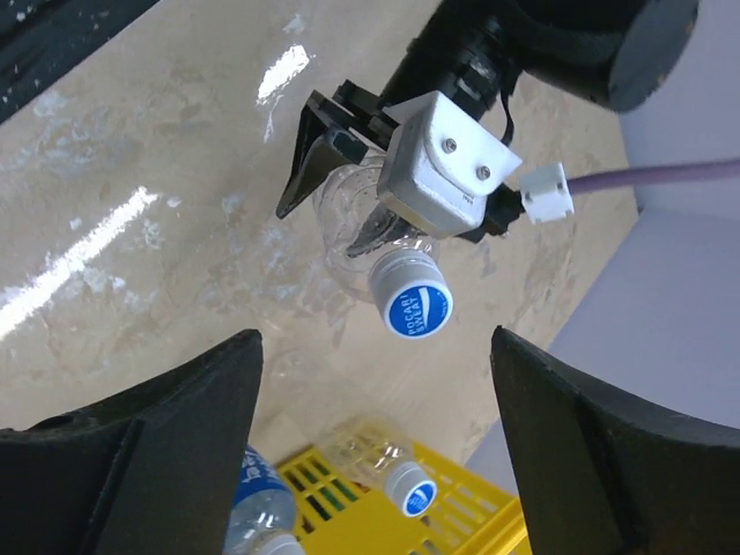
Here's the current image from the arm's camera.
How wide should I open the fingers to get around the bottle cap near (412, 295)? It measures about 3.0 centimetres.
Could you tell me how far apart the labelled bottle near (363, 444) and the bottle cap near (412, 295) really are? Somewhere around 21.8 centimetres.
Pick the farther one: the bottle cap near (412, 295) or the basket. The basket is the farther one.
